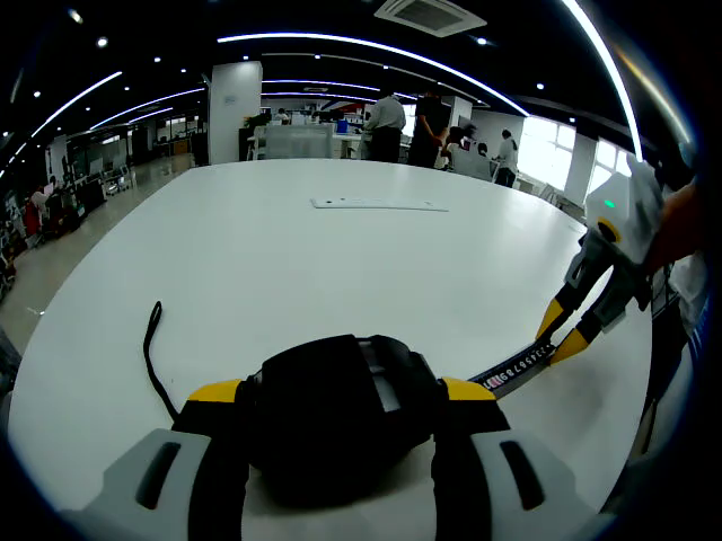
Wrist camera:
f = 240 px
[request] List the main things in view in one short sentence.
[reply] There are two grippers, a black object with a wrist cord, a numbered strip, a flat white strip, a white table, people, windows and ceiling lights.
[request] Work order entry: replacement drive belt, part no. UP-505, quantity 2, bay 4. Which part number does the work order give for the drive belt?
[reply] UP-505
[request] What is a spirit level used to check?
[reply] It is used to check whether a surface is level or plumb.
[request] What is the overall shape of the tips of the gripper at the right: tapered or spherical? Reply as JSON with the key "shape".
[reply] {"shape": "tapered"}
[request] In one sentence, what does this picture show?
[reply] A gripper holds a black object over a white table while a second gripper at the right grasps a dark strip printed with numbers, with an office in the background.
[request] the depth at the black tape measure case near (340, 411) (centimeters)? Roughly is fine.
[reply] 7
